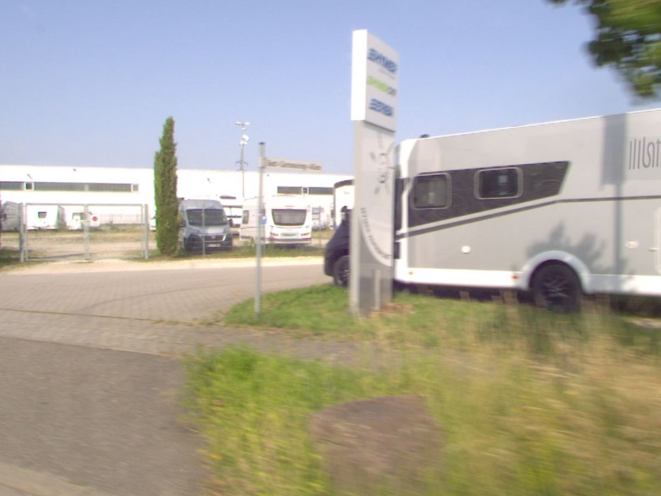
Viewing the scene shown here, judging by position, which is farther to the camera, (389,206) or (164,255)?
(164,255)

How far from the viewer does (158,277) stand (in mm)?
14311

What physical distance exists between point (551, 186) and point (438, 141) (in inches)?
81.8

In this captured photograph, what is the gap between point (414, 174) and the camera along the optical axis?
9705mm

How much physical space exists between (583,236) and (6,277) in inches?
542

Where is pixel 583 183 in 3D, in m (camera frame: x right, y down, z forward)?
(3.61, -0.88, 7.85)

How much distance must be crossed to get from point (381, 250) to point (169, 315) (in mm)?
3350

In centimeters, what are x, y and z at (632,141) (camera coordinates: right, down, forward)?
(410, -138, 740)

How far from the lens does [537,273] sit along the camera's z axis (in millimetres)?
8593

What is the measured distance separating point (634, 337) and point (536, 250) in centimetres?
218

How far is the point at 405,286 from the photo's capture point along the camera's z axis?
12184mm

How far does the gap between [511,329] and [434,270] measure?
2981mm

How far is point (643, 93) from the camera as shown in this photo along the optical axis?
8.08 ft

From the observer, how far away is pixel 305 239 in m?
26.2

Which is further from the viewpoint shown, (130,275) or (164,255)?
(164,255)

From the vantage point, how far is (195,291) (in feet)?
37.8

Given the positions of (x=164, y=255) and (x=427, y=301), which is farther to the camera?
(x=164, y=255)

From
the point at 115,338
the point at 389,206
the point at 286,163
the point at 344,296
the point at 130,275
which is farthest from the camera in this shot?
the point at 130,275

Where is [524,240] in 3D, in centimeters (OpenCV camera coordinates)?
(297, -11, 845)

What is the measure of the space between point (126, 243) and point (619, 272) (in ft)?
96.1

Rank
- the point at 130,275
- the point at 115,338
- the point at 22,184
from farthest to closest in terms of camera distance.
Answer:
the point at 22,184
the point at 130,275
the point at 115,338

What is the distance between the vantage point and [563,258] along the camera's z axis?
317 inches

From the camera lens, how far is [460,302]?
30.7 ft
